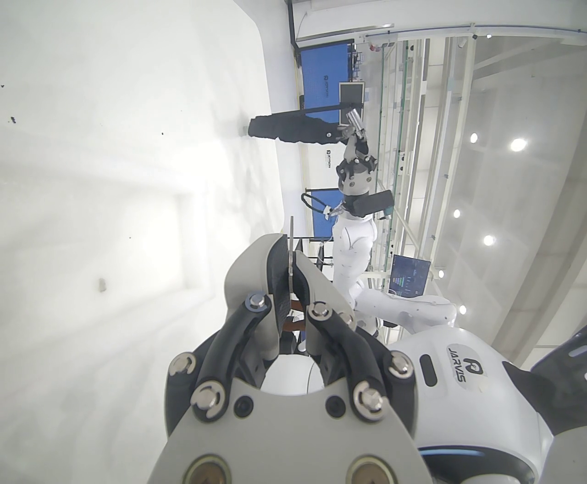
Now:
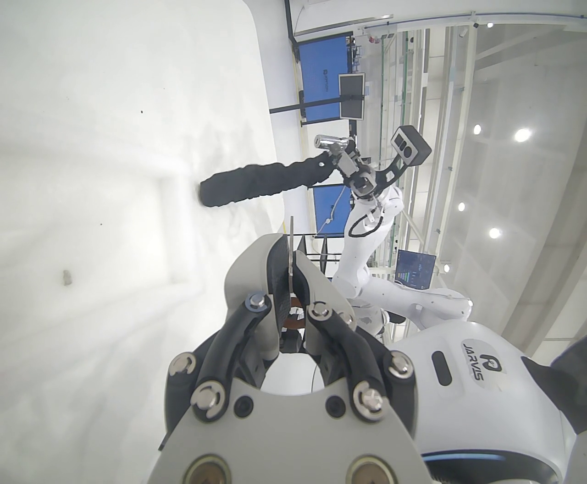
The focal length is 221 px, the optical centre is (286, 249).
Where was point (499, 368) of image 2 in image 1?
[480, 371]
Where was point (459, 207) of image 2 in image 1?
[454, 214]
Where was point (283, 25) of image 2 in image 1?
[286, 30]
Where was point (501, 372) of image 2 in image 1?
[483, 375]
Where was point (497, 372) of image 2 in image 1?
[478, 375]
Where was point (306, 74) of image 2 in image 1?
[307, 79]
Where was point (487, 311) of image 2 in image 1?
[480, 317]
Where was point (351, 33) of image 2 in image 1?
[352, 40]
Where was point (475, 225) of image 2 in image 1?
[470, 232]
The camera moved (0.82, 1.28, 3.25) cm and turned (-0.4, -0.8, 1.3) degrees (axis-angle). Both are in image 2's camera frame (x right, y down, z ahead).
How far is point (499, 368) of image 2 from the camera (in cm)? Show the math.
Match in image 1: (480, 371)
Lens distortion: too large to triangulate
Estimated depth ≈ 34.2 cm
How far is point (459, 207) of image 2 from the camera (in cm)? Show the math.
Match in image 1: (454, 214)
Lens distortion: small
Without the rotation = (454, 214) rotated by (0.4, 0.8, -1.3) degrees = (458, 208)
Disparity in x = 458 - 459 = -1 px, too small to triangulate
Estimated depth ≈ 447.8 cm
